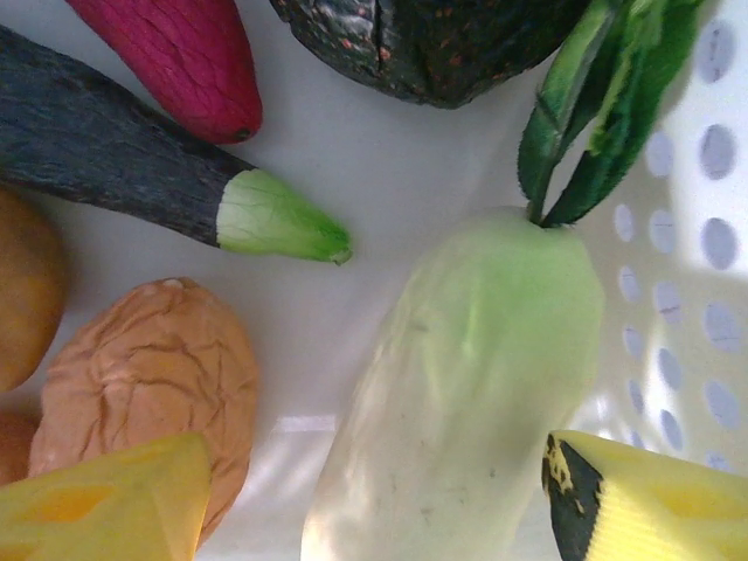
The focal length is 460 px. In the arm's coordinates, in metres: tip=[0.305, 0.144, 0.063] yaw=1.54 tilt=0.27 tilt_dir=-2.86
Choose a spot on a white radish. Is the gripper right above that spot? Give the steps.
White radish: pixel (468, 386)
Spot straight below the gripper: (376, 447)
Error right in the image ≈ 0.018 m
Error up in the image ≈ 0.016 m
Image right, in the arm's axes = (cos(yaw), sin(yaw)) = (cos(1.54), sin(1.54)) = (0.031, 1.000)
Image up, in the arm's axes = (-sin(yaw), cos(yaw)) = (-1.000, 0.031)
Move = error right * image right + error up * image up = 0.018 * (0.031, 1.000) + 0.016 * (-1.000, 0.031) = (-0.015, 0.018) m
Goal = tip + move = (0.305, 0.144) + (-0.015, 0.018) = (0.290, 0.162) m
Distance to move = sqrt((-0.015)^2 + 0.018^2) = 0.023 m
Lined up (within 0.02 m)? 0.023 >= 0.02, so no
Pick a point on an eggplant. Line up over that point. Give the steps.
Eggplant: pixel (117, 152)
Spot straight below the gripper: (376, 447)
Error right in the image ≈ -0.062 m
Error up in the image ≈ 0.062 m
Image right, in the arm's axes = (cos(yaw), sin(yaw)) = (cos(1.54), sin(1.54)) = (0.031, 1.000)
Image up, in the arm's axes = (-sin(yaw), cos(yaw)) = (-1.000, 0.031)
Move = error right * image right + error up * image up = -0.062 * (0.031, 1.000) + 0.062 * (-1.000, 0.031) = (-0.064, -0.060) m
Goal = tip + move = (0.305, 0.144) + (-0.064, -0.060) = (0.241, 0.084) m
Distance to move = sqrt((-0.064)^2 + (-0.060)^2) = 0.088 m
Already lined up (within 0.02 m)? 0.088 >= 0.02, so no
